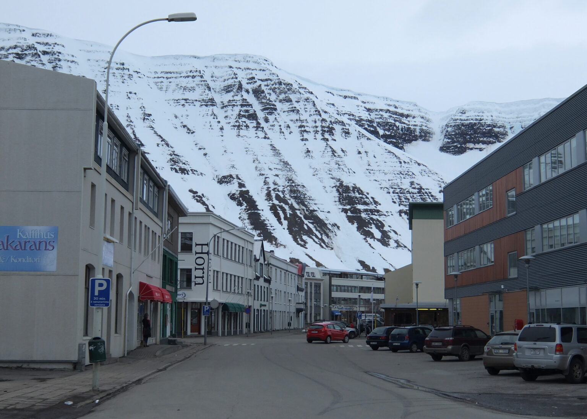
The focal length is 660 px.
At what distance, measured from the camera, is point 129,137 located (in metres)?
28.1

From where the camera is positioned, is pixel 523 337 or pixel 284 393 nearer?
pixel 284 393

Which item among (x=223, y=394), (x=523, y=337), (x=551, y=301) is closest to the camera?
(x=223, y=394)

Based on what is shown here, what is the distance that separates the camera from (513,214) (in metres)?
36.6

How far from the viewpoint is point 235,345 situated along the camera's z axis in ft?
147

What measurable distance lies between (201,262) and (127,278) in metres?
34.3

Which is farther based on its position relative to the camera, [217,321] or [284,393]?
[217,321]

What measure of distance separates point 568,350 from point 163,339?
96.3 feet

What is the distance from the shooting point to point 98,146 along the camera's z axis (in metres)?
23.5

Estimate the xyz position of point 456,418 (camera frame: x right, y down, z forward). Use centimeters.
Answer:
(286, 366, 1163)

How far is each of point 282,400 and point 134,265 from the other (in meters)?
19.8

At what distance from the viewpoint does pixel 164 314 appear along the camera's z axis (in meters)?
45.2

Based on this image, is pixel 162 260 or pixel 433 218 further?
pixel 433 218

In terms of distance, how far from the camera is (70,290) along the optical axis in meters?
21.3

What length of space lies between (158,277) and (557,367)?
27.7 meters

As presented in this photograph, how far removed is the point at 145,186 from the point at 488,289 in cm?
2161

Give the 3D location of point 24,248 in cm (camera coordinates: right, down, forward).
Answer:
(-868, 126, 2145)

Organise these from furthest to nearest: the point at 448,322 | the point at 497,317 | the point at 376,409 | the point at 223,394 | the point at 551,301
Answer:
the point at 448,322 → the point at 497,317 → the point at 551,301 → the point at 223,394 → the point at 376,409

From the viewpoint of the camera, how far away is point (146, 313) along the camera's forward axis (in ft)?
115

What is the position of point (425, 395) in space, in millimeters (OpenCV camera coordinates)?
(3066, 4321, 15422)

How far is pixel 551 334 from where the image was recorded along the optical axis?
18.1 metres

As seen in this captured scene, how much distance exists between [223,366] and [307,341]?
25346 mm

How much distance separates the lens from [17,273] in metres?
21.3
